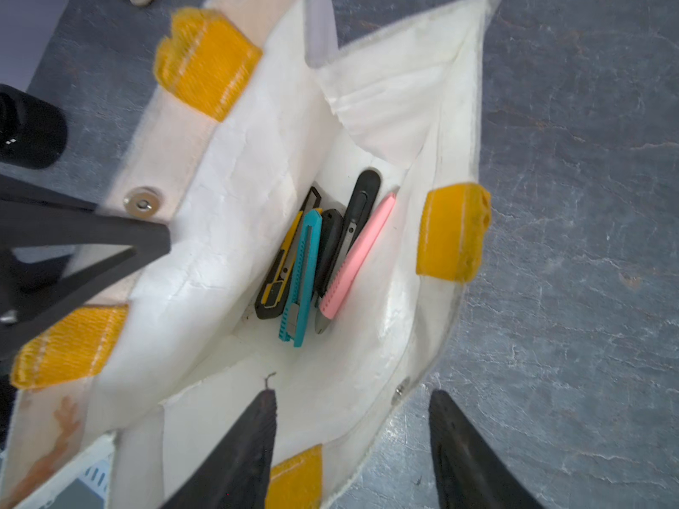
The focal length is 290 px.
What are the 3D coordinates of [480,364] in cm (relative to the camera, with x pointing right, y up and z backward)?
(15.5, -11.3, -31.1)

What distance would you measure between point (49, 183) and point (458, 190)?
0.538 metres

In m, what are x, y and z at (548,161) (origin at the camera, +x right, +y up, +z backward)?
(0.230, 0.095, -0.304)

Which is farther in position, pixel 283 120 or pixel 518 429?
pixel 518 429

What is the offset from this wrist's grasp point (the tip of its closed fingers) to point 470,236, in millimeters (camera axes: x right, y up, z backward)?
(49, 56, -17)

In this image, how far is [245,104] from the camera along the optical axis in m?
0.153

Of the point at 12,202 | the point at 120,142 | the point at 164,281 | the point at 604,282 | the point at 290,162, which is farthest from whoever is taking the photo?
the point at 120,142

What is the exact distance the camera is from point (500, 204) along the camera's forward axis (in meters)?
0.311

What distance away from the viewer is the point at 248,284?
0.234 m

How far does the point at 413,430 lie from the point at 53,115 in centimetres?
58.0

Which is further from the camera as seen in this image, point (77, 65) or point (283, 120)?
point (77, 65)

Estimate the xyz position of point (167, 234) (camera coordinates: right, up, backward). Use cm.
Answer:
(-9.0, 1.0, -15.2)

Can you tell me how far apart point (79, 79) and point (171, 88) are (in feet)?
1.389

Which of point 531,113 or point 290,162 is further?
point 531,113

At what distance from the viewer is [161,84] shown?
0.411 ft

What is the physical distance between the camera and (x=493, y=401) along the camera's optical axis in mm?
309

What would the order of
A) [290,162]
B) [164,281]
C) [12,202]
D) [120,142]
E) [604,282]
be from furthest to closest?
[120,142] → [604,282] → [290,162] → [164,281] → [12,202]

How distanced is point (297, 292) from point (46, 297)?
20.8 cm

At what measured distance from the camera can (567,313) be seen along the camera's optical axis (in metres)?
0.299

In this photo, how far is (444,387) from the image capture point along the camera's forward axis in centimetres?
31.7

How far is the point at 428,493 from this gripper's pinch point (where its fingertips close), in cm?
31.2

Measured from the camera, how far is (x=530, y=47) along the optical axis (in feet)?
1.014

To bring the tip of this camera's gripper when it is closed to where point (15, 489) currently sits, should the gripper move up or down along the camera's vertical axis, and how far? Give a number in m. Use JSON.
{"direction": "down", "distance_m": 0.053}

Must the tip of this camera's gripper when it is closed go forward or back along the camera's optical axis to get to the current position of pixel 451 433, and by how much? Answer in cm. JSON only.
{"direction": "back", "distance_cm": 2.2}

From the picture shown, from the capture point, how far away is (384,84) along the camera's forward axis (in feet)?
0.449

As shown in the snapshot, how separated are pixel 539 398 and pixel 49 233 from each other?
0.407m

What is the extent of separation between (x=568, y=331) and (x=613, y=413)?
0.287 feet
